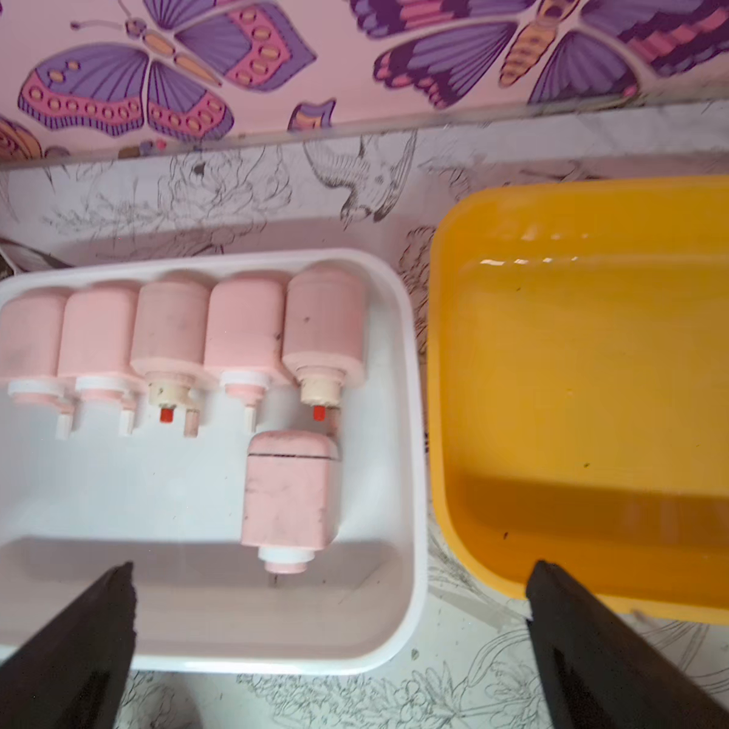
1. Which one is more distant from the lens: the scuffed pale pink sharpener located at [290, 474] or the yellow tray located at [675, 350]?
The yellow tray is deeper.
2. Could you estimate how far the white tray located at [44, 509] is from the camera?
Its depth is about 0.353 m.
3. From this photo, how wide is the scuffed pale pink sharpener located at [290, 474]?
About 0.058 m across.
